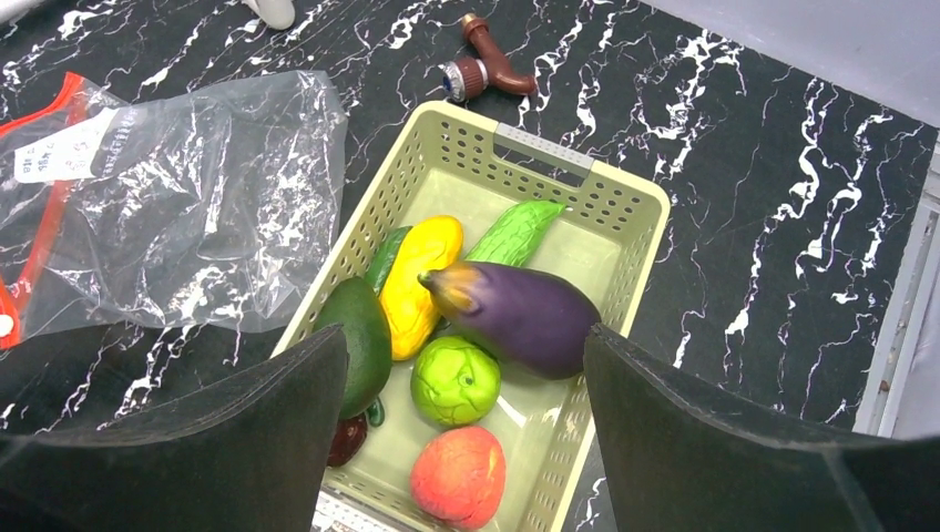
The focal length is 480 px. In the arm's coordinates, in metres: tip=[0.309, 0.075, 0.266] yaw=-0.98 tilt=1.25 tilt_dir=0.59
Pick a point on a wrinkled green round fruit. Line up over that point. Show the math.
Wrinkled green round fruit: at (455, 376)
Going straight down, the gripper lands at: (460, 400)
Offset right in the image ≈ -0.002 m
Offset up in the image ≈ 0.016 m
Image right, in the arm's axes = (cos(yaw), sin(yaw)) = (cos(-0.98), sin(-0.98)) = (0.557, -0.830)
Image up, in the arm's axes = (-sin(yaw), cos(yaw)) = (0.830, 0.557)
Move = offset right × image right + offset up × image up = -0.002 × (0.557, -0.830) + 0.016 × (0.830, 0.557) = (0.012, 0.011) m
New position = tip + move = (0.309, 0.075) + (0.012, 0.011) = (0.321, 0.086) m
Distance to move = √(0.012² + 0.011²) = 0.016 m
Lined up to begin with (within 0.02 m)? 0.016 < 0.02, so yes
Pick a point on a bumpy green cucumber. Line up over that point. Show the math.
Bumpy green cucumber: at (507, 246)
Going straight down, the gripper lands at: (460, 400)
Offset right in the image ≈ 0.037 m
Offset up in the image ≈ 0.120 m
Image right, in the arm's axes = (cos(yaw), sin(yaw)) = (cos(-0.98), sin(-0.98)) = (0.557, -0.830)
Image up, in the arm's axes = (-sin(yaw), cos(yaw)) = (0.830, 0.557)
Move = offset right × image right + offset up × image up = 0.037 × (0.557, -0.830) + 0.120 × (0.830, 0.557) = (0.120, 0.036) m
New position = tip + move = (0.309, 0.075) + (0.120, 0.036) = (0.429, 0.111) m
Distance to move = √(0.120² + 0.036²) = 0.125 m
Lined up to begin with (within 0.02 m)? 0.125 ≥ 0.02, so no
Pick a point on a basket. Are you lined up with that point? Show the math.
Basket: at (445, 176)
Going straight down, the gripper lands at: (460, 400)
Offset right in the image ≈ -0.014 m
Offset up in the image ≈ 0.208 m
Image right, in the arm's axes = (cos(yaw), sin(yaw)) = (cos(-0.98), sin(-0.98)) = (0.557, -0.830)
Image up, in the arm's axes = (-sin(yaw), cos(yaw)) = (0.830, 0.557)
Move = offset right × image right + offset up × image up = -0.014 × (0.557, -0.830) + 0.208 × (0.830, 0.557) = (0.165, 0.127) m
New position = tip + move = (0.309, 0.075) + (0.165, 0.127) = (0.474, 0.202) m
Distance to move = √(0.165² + 0.127²) = 0.208 m
Lined up (within 0.02 m)? 0.208 ≥ 0.02, so no
